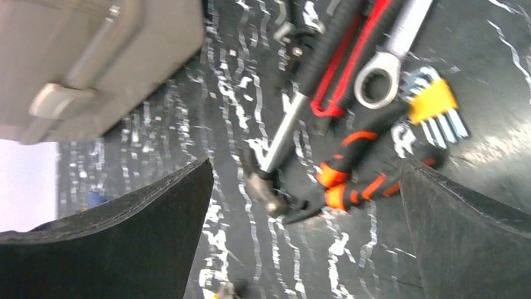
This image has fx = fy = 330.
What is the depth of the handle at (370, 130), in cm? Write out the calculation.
Physical size ≈ 9.2 cm
Edge pixels: (321, 184), (399, 100)
Size in the image = √((399 - 321)² + (184 - 100)²) = 115 px
Depth = focal length × physical size / size in the image = 330 × 9.2 / 115 = 26.4 cm
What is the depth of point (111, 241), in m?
0.07
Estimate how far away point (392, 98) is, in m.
0.25
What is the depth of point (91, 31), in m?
0.37
